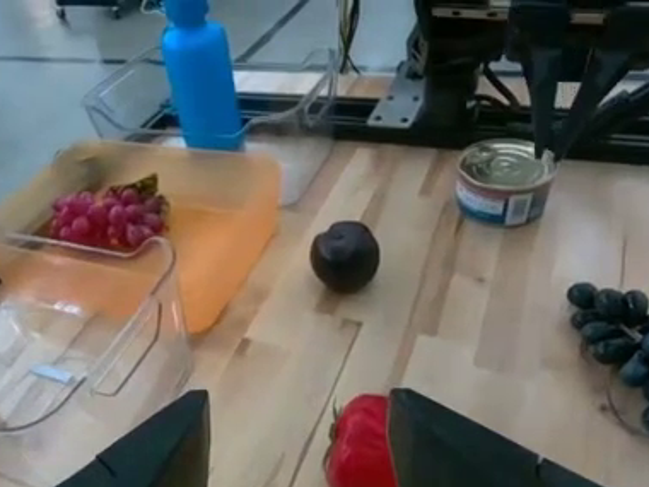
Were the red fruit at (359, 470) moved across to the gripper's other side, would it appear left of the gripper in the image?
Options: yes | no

yes

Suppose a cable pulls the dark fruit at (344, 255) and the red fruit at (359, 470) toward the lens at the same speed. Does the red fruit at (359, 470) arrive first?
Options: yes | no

yes

